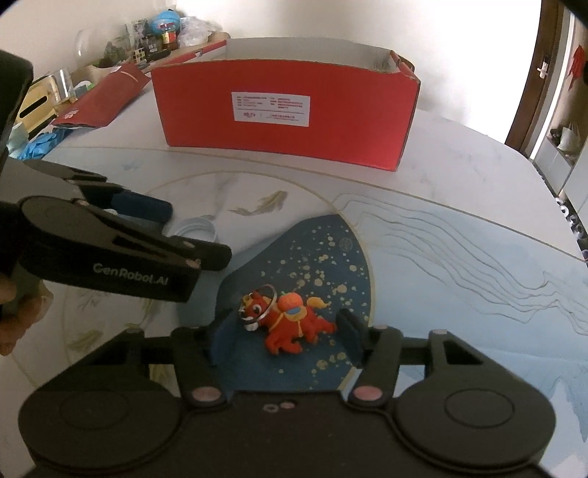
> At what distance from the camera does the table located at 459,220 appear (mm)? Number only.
227
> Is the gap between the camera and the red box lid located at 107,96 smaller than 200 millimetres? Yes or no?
No.
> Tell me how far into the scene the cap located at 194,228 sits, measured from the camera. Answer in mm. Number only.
215
